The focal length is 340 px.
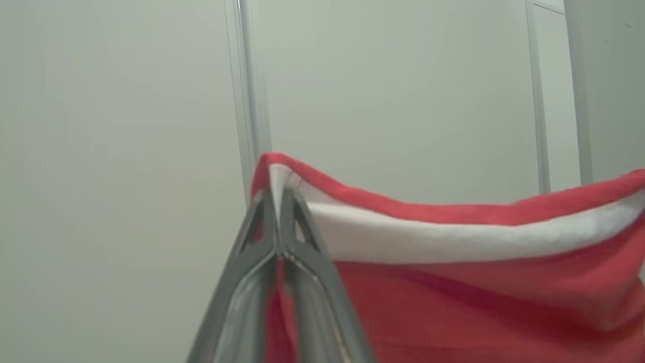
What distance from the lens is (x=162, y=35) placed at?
0.572 metres

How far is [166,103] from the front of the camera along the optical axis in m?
0.577

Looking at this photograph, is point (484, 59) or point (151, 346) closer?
point (151, 346)

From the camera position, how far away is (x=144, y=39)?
55.5cm

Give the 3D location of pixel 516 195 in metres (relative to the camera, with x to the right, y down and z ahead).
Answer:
(0.625, 0.043, 1.159)

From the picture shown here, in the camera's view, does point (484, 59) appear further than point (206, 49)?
Yes

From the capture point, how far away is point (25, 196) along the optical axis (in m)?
0.458

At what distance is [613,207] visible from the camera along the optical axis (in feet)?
0.576

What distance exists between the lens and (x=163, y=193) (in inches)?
22.59

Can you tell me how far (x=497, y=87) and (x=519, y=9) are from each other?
12.69 inches

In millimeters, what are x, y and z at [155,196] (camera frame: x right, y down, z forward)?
(-291, 26, 567)

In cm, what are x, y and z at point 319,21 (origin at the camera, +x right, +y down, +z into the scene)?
(-0.7, -35.9, 75.2)

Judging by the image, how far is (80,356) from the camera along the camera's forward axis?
1.634ft

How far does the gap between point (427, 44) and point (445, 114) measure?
7.77 inches

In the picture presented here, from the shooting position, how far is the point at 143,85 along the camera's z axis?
555 millimetres

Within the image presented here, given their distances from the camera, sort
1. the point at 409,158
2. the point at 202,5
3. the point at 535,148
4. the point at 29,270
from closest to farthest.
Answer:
the point at 29,270 → the point at 202,5 → the point at 409,158 → the point at 535,148

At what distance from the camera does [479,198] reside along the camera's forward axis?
1066 millimetres

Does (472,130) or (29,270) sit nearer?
(29,270)

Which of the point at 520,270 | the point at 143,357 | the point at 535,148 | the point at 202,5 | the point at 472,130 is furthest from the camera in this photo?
the point at 535,148

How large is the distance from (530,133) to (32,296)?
1413 millimetres

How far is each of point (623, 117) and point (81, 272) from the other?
145.8cm

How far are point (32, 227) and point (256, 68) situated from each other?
0.475 meters

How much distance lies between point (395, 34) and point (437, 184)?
41.6 centimetres
